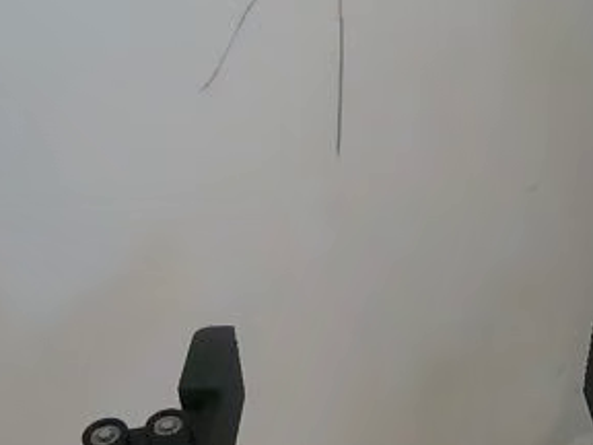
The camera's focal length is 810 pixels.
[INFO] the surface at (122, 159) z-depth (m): 0.251
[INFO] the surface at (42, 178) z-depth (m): 0.232
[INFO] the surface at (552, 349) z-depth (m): 0.623
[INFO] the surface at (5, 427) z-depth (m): 0.243
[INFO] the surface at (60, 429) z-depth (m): 0.257
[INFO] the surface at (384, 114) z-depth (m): 0.363
